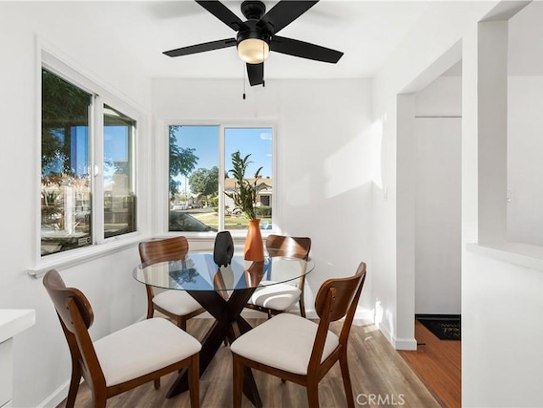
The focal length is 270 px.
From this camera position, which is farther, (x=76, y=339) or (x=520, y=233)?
(x=520, y=233)

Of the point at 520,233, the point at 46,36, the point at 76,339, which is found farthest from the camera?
the point at 520,233

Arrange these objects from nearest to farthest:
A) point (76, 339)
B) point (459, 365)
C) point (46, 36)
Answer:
point (76, 339), point (46, 36), point (459, 365)

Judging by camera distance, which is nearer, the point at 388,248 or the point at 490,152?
the point at 490,152

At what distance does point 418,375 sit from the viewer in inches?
80.5

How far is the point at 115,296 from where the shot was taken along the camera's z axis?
2423 millimetres

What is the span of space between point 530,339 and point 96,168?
2856 millimetres

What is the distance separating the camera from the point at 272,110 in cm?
307

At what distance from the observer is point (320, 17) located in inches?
79.3

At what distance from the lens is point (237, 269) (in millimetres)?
1922

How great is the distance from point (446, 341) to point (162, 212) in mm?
3164

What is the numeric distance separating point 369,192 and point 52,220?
2842mm

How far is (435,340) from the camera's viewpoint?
8.33ft

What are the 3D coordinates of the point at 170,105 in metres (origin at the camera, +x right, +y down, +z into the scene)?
(-1.14, -1.11, 3.10)

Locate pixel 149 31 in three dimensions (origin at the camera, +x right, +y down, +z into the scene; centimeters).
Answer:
(-99, -140, 223)

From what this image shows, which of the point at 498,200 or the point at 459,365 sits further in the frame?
the point at 459,365

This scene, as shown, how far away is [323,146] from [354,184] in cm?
54

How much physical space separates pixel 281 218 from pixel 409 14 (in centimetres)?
208

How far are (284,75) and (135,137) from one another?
1749mm

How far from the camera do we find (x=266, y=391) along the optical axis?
1861 mm

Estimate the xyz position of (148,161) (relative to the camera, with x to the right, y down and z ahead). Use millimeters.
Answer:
(-1374, -470, 3073)

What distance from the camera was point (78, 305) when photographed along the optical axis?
3.84 feet

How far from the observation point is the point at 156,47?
8.07 ft
